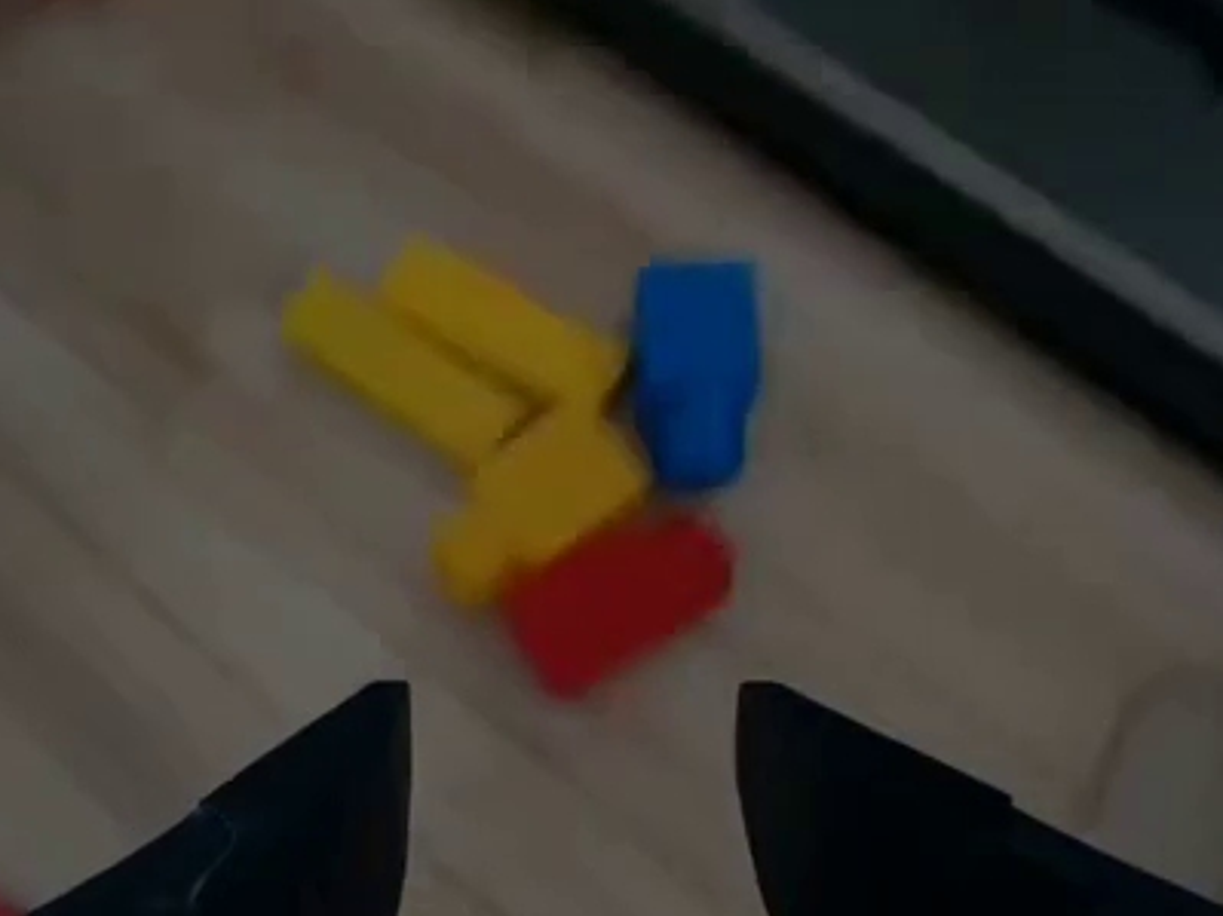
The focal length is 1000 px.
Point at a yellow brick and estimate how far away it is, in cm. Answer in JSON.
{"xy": [461, 412], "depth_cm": 28.3}
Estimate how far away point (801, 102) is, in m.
0.301
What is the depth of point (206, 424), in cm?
30.2
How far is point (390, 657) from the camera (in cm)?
28.5
